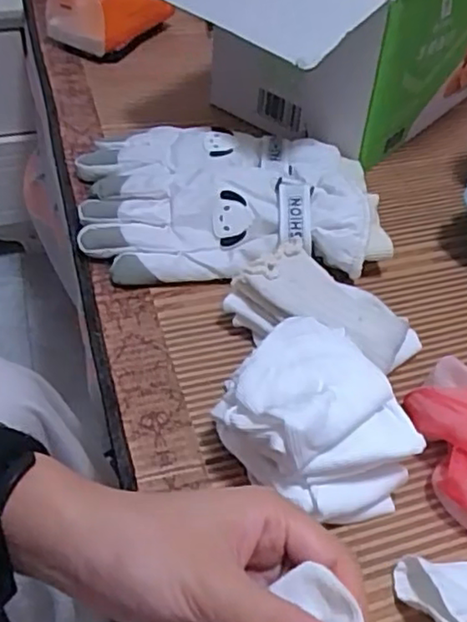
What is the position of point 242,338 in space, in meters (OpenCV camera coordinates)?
(0.007, 0.021, 0.491)

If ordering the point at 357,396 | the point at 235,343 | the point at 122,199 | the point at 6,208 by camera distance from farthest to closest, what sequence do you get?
the point at 6,208 → the point at 122,199 → the point at 235,343 → the point at 357,396

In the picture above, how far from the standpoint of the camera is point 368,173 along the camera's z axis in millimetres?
654

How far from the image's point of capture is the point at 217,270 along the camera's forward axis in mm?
522

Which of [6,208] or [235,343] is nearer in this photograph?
[235,343]

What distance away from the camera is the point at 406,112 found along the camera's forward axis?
0.651 m

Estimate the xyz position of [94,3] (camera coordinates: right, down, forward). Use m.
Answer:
(-0.164, -0.365, 0.750)

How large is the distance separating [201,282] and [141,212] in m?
0.081

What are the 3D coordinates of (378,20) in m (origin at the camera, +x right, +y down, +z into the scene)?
(0.119, -0.240, 0.514)

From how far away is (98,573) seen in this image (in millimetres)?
261

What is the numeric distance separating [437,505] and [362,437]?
0.286 feet

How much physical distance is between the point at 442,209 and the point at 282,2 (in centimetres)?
25.1

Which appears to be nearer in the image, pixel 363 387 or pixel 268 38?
pixel 363 387

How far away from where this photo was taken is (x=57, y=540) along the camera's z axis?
0.271 m

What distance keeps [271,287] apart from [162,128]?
0.248 metres

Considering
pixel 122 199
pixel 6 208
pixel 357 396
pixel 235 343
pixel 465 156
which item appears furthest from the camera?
pixel 6 208

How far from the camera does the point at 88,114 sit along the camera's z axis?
0.708 meters

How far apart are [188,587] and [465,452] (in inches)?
8.62

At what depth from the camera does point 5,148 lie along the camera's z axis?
3.384 ft

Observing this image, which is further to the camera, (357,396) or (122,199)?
(122,199)

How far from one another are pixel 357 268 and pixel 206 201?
135 mm

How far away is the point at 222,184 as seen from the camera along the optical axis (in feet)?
1.746

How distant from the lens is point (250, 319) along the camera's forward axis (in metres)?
0.478
